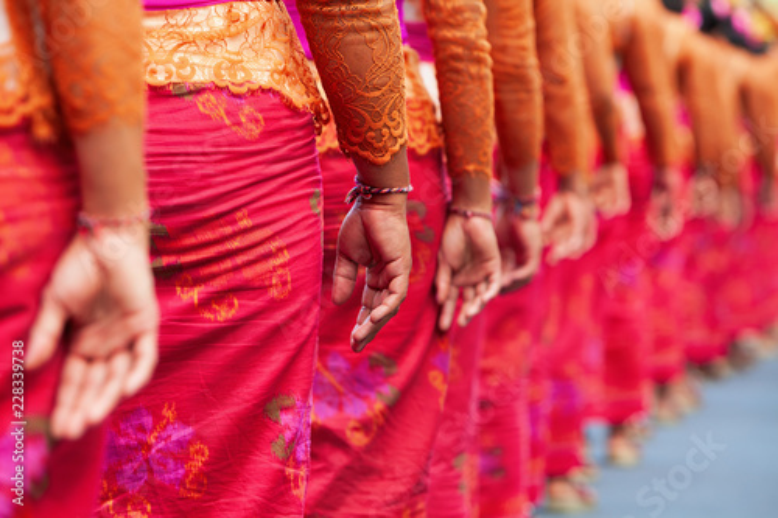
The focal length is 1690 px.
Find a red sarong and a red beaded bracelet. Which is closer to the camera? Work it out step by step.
Red sarong: pixel (381, 375), depth ~ 194.6 cm
Red beaded bracelet: pixel (109, 221), depth ~ 140.6 cm
Comparison: 140.6 < 194.6
Answer: red beaded bracelet
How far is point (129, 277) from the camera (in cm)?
139.4
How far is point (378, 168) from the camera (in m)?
1.74
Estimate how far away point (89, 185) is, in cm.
140.1
